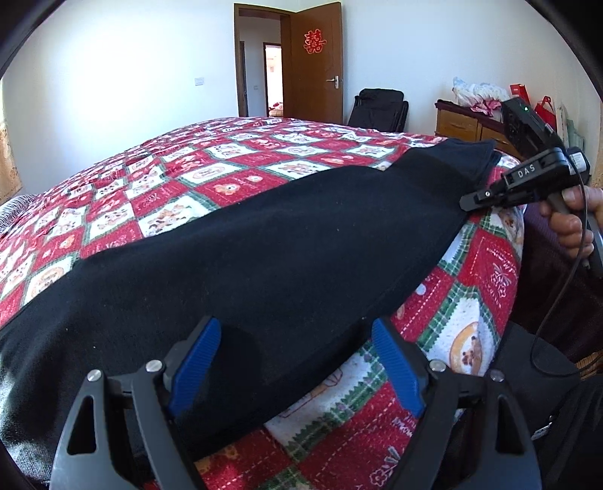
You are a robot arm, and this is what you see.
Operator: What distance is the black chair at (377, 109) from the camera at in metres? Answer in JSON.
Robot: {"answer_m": 1.683}
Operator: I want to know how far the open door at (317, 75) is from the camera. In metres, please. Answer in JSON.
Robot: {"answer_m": 1.910}
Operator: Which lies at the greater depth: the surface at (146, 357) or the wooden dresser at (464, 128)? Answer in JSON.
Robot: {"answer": "wooden dresser at (464, 128)"}
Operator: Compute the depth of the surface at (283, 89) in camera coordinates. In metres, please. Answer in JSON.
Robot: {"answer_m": 2.334}
